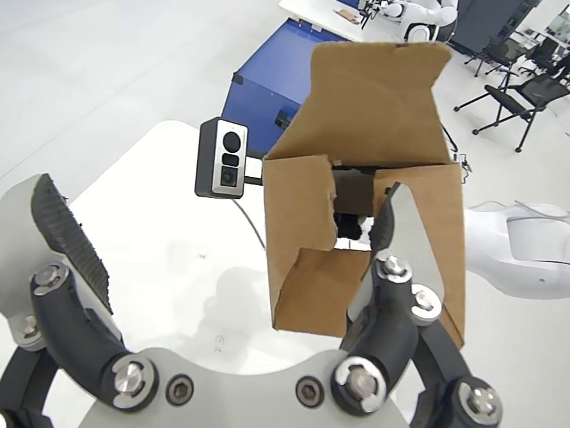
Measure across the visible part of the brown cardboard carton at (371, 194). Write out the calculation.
Actual span ≈ 7.9 cm
Endpoints: (264, 198), (460, 192)
Span in pixels = √((460 − 264)² + (198 − 192)²) = 196 px
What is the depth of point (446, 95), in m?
3.661
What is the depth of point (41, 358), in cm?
7.6
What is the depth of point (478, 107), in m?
3.721
